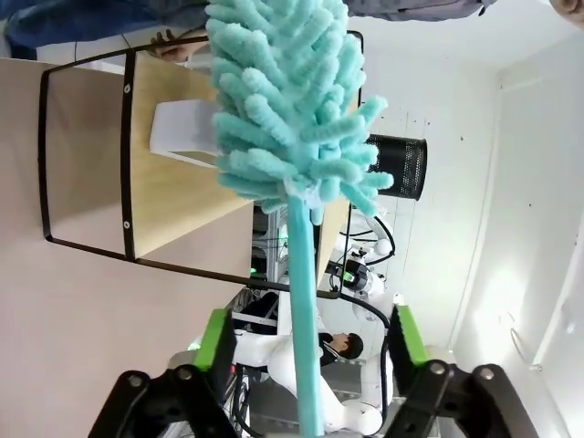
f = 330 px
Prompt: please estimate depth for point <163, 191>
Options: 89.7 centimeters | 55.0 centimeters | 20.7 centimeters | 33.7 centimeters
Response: 33.7 centimeters

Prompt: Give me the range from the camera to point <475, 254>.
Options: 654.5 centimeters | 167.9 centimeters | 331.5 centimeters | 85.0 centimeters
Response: 331.5 centimeters

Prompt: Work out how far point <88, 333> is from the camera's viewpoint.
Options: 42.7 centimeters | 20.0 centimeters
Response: 42.7 centimeters

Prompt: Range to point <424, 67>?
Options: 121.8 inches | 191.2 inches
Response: 121.8 inches

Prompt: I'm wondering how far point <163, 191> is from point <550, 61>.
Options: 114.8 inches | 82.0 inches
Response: 114.8 inches

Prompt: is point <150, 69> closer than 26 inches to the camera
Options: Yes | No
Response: Yes

